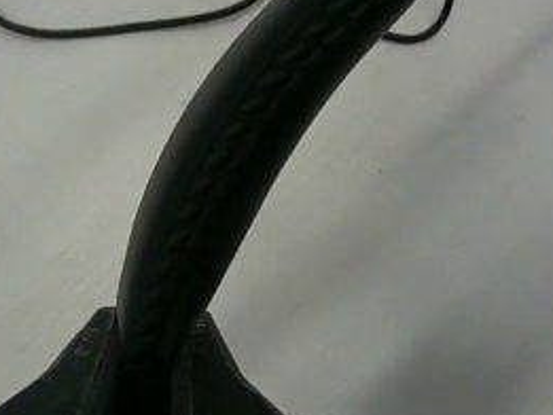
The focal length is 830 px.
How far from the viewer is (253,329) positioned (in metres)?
0.305

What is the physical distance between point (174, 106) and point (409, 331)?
0.122 m

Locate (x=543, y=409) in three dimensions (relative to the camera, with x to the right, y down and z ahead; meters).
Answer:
(0.097, 0.074, 0.312)

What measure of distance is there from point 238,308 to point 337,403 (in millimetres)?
50

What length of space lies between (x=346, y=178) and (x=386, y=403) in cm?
8.5

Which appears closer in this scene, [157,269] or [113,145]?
[157,269]

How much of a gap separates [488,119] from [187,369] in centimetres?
24.6

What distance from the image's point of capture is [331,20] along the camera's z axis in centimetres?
11.1

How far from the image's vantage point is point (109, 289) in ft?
0.987

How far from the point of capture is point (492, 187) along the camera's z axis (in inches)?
12.84

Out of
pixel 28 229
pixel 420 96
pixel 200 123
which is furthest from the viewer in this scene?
pixel 420 96

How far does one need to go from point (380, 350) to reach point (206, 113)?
0.696 ft

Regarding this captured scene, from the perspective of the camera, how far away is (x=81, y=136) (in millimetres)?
311

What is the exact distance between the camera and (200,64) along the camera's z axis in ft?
1.058

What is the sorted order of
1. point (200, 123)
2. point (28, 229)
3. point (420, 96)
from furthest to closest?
1. point (420, 96)
2. point (28, 229)
3. point (200, 123)

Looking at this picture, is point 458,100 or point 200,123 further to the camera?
point 458,100

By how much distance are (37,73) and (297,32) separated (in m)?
0.226

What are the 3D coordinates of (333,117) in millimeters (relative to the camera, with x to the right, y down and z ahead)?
(21, -34, 324)

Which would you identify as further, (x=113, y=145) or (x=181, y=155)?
(x=113, y=145)

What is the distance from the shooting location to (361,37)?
11.3 cm

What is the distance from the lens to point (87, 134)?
312mm

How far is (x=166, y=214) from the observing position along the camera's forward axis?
113 millimetres

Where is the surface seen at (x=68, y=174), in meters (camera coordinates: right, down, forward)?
(-0.079, -0.012, 0.308)
